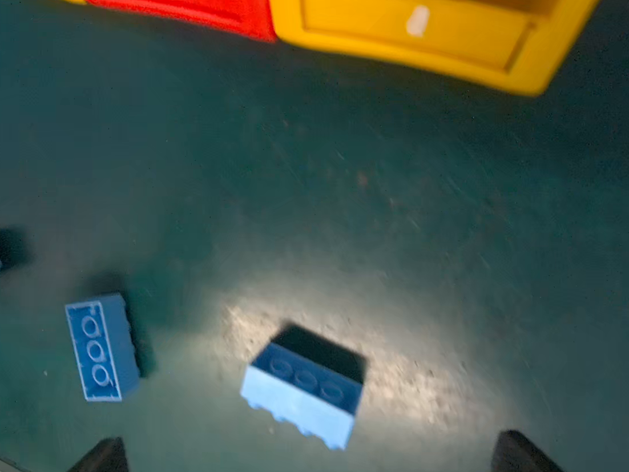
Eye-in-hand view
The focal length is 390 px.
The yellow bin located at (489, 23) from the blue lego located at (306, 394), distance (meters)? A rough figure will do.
0.18 meters
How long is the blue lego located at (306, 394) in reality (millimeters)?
62 millimeters
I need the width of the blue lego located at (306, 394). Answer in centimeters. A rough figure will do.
3 centimeters
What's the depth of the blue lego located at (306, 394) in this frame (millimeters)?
205 millimeters
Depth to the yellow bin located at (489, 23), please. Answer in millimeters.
146 millimeters
